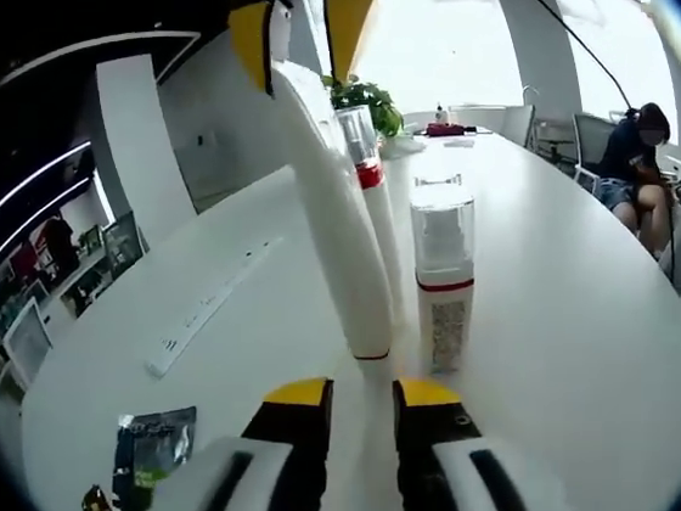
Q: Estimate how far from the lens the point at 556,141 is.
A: Maybe 133.6 cm.
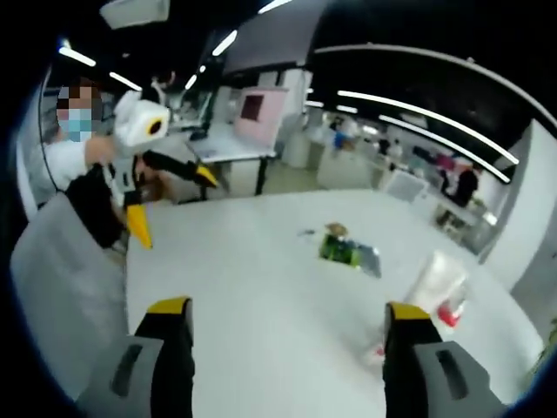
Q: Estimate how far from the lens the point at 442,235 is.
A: Maybe 71.9 cm.
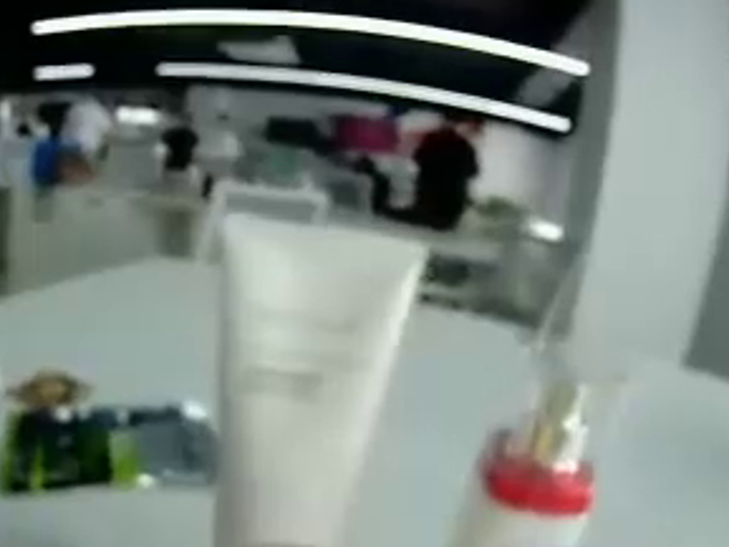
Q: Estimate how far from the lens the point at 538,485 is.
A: Maybe 15.2 cm.
